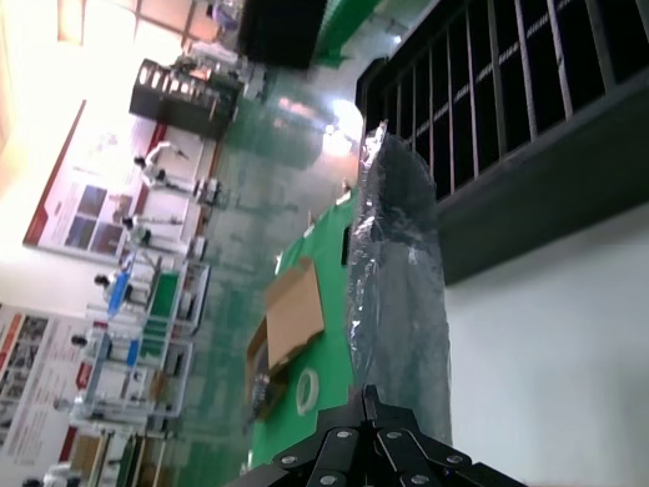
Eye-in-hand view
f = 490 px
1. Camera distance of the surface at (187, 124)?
27.0 feet
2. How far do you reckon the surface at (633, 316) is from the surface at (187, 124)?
27.8 feet
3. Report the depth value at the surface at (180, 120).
26.8 feet
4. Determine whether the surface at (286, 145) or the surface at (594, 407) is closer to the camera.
the surface at (594, 407)
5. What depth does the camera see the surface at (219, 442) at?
14.0 feet
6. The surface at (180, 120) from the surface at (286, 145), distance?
13.1 feet
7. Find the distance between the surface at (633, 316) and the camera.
1.4 feet
